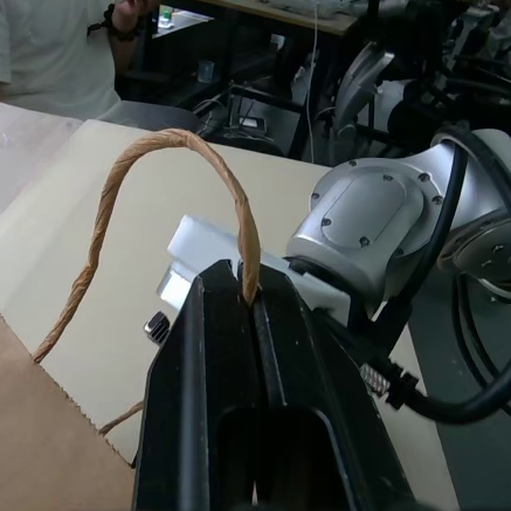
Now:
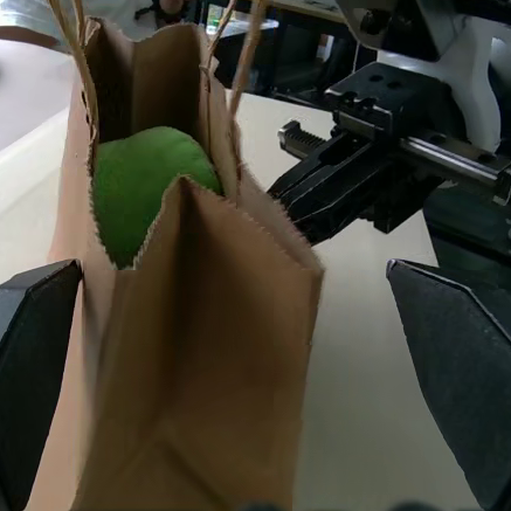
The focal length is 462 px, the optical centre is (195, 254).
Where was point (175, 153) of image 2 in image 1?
out of view
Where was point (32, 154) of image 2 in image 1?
out of view
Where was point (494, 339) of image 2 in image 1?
on the gripper
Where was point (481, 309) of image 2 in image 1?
on the gripper
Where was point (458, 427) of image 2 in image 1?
on the gripper
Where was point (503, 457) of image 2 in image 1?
on the gripper
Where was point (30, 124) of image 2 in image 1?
out of view
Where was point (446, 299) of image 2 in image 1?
on the gripper
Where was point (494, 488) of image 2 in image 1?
on the gripper
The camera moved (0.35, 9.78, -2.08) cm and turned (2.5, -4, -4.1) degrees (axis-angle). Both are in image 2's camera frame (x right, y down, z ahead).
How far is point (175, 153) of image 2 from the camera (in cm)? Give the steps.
Same point in image 1: out of view, so can't triangulate
Depth by eye ≈ 11.7 cm
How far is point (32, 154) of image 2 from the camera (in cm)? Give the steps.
Same point in image 1: out of view, so can't triangulate
Depth by eye ≈ 38.8 cm
